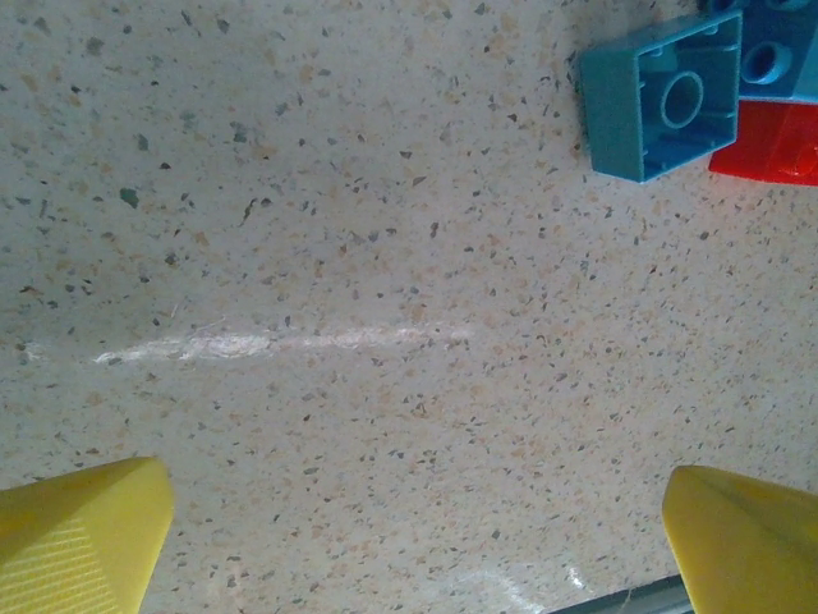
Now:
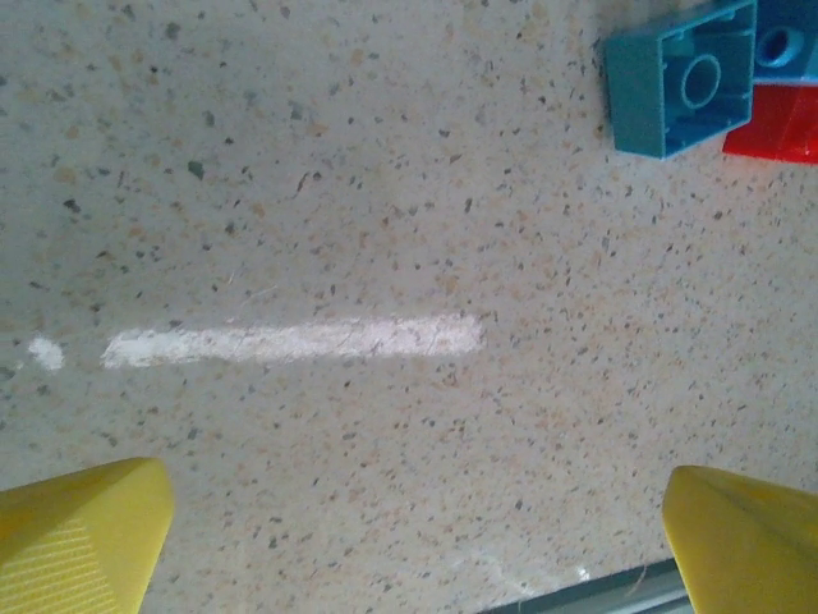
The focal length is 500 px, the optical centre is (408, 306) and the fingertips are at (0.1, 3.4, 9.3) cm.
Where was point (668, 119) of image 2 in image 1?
[648, 138]
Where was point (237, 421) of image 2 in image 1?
[187, 459]
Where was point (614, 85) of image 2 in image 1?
[590, 102]
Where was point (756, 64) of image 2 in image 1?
[741, 81]
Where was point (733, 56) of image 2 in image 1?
[716, 73]
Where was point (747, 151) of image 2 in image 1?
[734, 170]
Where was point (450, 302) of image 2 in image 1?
[417, 331]
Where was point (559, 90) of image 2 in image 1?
[531, 107]
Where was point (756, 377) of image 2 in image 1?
[744, 399]
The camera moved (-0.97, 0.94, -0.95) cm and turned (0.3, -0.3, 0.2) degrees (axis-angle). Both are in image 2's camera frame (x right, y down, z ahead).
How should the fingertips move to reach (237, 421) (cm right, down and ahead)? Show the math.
Same point in image 1: (187, 459)
Lens distortion: small
Without the rotation = (187, 459) rotated by (-0.3, 0.3, -0.2) degrees = (190, 462)
Shift in x = 190 - 237 = -47 px
Pixels from centre = 190 - 408 = -218 px
Depth = (focal length × move right - pixels from centre × move ahead) / shift = (500 × (-0.97) - (-218) × (-0.95)) / (-47) = (-485 - 207.1) / (-47) = -692.1 / (-47) = 14.7 cm
Right of the camera = (x - centre x) × depth / focal length = (237 - 408) × 14.7 / 500 = -5.0 cm
Down from the camera = (y - centre y) × depth / focal length = (421 - 306) × 14.7 / 500 = 3.4 cm
From the fingertips = (right, down, depth) - fingertips = (-5.0, 3.4, 14.7) - (0.1, 3.4, 9.3) = (-5.1, 0.0, 5.4) cm
Would closing now pinch that exact spot? no
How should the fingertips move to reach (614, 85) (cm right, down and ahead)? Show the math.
Same point in image 1: (590, 102)
Lens distortion: small
Without the rotation = (590, 102) rotated by (-0.3, 0.3, -0.2) degrees = (592, 104)
Shift in x = 592 - 614 = -22 px
Pixels from centre = 592 - 408 = 184 px
Depth = (focal length × move right - pixels from centre × move ahead) / shift = (500 × (-0.97) - 184 × (-0.95)) / (-22) = (-485 - (-174.8)) / (-22) = -310.2 / (-22) = 14.1 cm
Right of the camera = (x - centre x) × depth / focal length = (614 - 408) × 14.1 / 500 = 5.8 cm
Down from the camera = (y - centre y) × depth / focal length = (85 - 306) × 14.1 / 500 = -6.2 cm
From the fingertips = (right, down, depth) - fingertips = (5.8, -6.2, 14.1) - (0.1, 3.4, 9.3) = (5.7, -9.6, 4.8) cm
Would closing now pinch that exact spot? no
